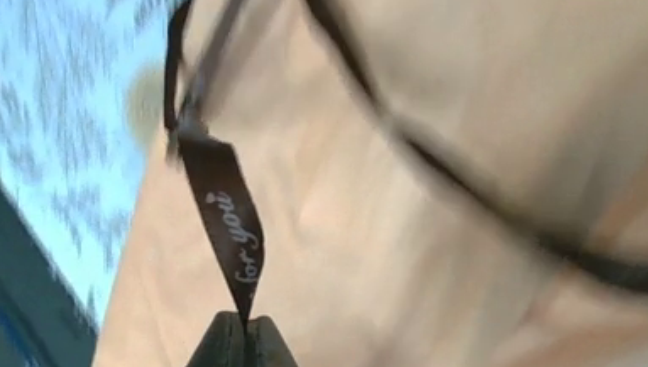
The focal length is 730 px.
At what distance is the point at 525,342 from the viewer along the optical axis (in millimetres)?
211

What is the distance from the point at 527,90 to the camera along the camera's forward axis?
188 mm

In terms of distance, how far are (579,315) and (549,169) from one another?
0.144 feet

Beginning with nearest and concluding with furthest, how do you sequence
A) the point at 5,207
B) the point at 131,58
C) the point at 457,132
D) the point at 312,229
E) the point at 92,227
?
the point at 457,132, the point at 312,229, the point at 131,58, the point at 92,227, the point at 5,207

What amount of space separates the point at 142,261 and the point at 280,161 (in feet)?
0.21

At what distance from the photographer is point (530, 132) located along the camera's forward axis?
0.621ft

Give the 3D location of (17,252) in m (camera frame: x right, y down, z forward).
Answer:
(-0.171, 0.038, 0.392)

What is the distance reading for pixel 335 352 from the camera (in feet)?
0.75

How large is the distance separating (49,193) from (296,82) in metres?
0.21

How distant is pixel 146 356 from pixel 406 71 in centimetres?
14.6

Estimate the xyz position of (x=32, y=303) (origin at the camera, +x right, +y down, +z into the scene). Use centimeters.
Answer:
(-16.1, 6.6, 38.6)

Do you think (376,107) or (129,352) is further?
(129,352)

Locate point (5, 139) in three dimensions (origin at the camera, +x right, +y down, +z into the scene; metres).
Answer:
(-0.176, -0.025, 0.391)

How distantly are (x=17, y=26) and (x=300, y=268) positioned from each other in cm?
23.7

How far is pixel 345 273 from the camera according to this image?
0.730 ft

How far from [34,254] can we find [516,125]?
0.29m

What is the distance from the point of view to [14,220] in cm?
39.3

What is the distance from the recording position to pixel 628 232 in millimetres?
195

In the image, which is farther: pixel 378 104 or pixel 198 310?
pixel 198 310

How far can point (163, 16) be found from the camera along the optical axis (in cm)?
31.3

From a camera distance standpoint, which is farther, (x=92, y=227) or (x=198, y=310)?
(x=92, y=227)

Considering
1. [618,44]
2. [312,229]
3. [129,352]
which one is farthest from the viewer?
[129,352]

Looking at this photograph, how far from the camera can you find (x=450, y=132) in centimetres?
20.0
